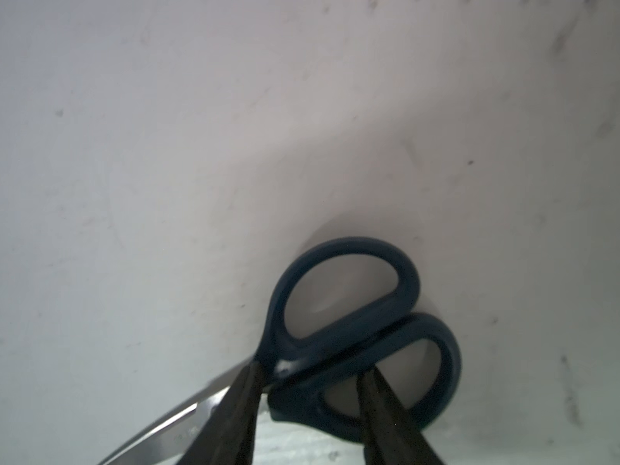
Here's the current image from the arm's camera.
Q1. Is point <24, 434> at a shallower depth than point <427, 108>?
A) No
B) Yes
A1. A

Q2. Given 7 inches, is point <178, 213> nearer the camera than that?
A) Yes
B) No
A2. A

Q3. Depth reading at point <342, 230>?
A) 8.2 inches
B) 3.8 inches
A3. B

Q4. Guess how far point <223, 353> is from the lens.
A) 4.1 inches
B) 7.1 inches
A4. A

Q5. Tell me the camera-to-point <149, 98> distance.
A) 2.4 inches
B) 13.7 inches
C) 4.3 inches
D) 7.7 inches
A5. C

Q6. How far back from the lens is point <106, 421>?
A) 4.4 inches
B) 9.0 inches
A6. A

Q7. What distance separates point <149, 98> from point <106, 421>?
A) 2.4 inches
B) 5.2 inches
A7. B

